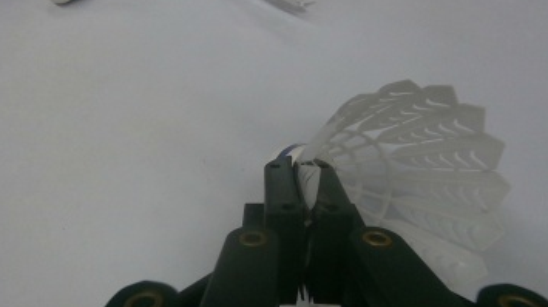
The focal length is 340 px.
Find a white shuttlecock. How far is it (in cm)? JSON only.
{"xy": [408, 148], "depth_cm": 14.7}
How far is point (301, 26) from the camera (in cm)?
20.5
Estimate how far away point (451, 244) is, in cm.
12.9
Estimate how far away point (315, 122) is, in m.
0.17
